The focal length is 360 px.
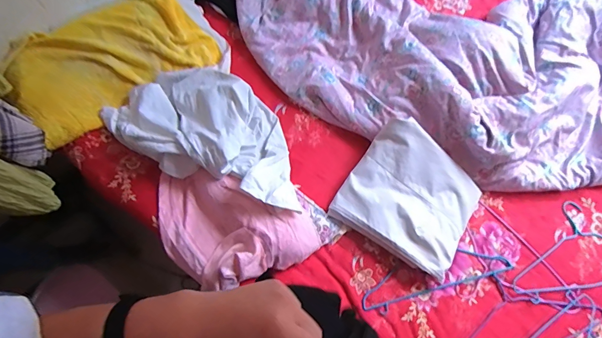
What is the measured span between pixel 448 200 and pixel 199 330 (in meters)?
0.75

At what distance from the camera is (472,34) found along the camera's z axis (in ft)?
3.26

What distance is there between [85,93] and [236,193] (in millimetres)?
472

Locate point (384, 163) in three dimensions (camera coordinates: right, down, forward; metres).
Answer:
(0.217, -0.014, 0.930)

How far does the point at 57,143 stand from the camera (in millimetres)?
907

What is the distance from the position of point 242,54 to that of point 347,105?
1.178 ft

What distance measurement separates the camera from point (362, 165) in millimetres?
934

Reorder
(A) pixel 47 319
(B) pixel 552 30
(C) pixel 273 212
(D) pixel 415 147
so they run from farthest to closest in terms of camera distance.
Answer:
(B) pixel 552 30
(D) pixel 415 147
(C) pixel 273 212
(A) pixel 47 319

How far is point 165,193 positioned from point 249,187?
0.726 feet

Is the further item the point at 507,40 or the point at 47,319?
the point at 507,40

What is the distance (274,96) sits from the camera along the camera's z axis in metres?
1.03

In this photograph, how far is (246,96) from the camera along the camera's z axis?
0.92m

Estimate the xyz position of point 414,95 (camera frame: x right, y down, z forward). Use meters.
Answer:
(0.306, -0.198, 0.964)

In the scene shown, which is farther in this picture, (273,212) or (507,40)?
(507,40)

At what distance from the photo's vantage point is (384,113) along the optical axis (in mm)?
1007

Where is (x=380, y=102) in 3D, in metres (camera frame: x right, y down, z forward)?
(0.224, -0.187, 1.011)

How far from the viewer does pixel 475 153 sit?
35.98 inches

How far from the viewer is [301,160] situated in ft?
3.27

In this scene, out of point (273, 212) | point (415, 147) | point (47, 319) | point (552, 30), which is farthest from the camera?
point (552, 30)

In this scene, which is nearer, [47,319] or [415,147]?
[47,319]

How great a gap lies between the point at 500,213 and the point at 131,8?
3.714 ft

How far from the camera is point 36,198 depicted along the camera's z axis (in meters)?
0.85

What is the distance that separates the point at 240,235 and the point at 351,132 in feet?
1.45
